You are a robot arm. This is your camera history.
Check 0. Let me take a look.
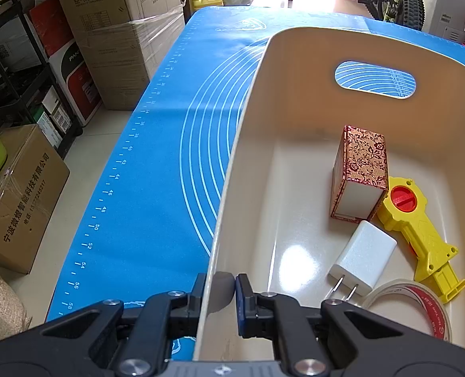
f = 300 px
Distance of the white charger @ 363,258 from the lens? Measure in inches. Estimated at 8.0 in.
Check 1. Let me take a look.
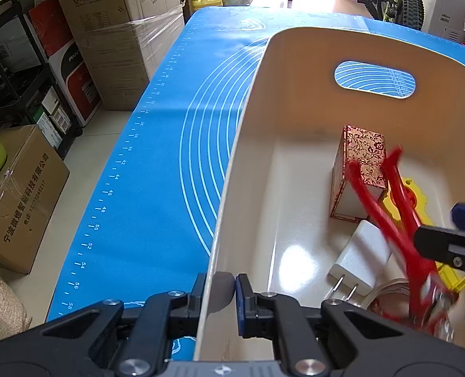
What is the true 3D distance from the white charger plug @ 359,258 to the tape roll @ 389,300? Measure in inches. Somewhere around 1.6 in.
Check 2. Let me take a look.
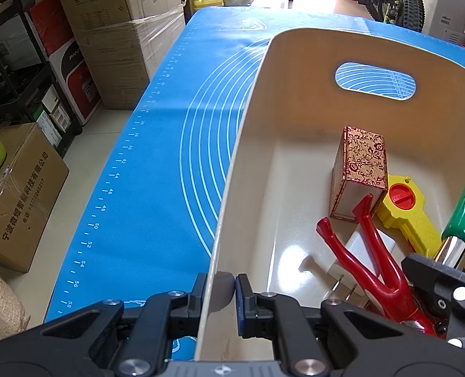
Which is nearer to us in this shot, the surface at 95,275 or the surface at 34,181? The surface at 95,275, by the look of it.
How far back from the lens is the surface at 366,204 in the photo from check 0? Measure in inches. 8.9 in, roughly.
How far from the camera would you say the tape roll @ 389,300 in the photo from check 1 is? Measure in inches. The camera is 7.5 in from the tape roll @ 389,300 in the photo from check 1.
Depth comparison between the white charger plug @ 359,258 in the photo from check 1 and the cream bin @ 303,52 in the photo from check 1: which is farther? Probably the cream bin.
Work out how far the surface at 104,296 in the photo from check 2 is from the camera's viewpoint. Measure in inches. Close to 8.9 in.
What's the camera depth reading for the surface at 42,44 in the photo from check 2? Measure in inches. About 29.6 in from the camera.
